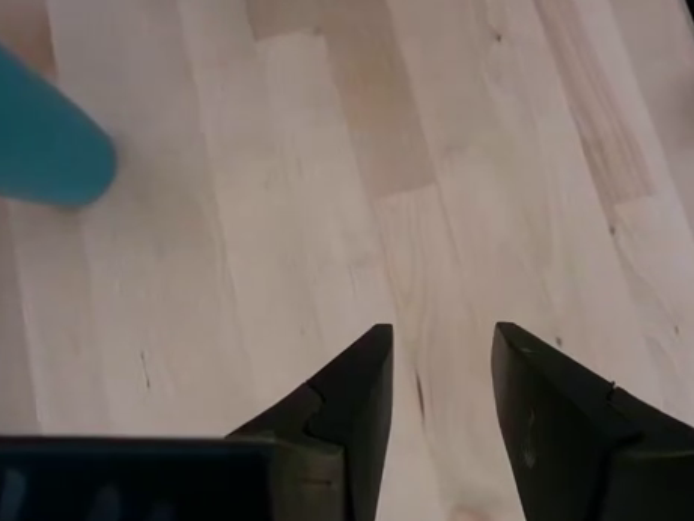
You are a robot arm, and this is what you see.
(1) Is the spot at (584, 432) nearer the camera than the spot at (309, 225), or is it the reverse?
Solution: The spot at (584, 432).
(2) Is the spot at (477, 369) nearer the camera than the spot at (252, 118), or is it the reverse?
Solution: The spot at (477, 369).
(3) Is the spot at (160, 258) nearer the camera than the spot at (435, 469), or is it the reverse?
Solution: The spot at (435, 469).
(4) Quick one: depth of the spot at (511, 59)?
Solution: 12.1 inches.
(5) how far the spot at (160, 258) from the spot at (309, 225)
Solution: 3.9 inches.
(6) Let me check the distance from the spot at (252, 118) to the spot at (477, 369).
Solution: 8.6 inches.
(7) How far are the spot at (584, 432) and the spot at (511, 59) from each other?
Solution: 11.9 inches.
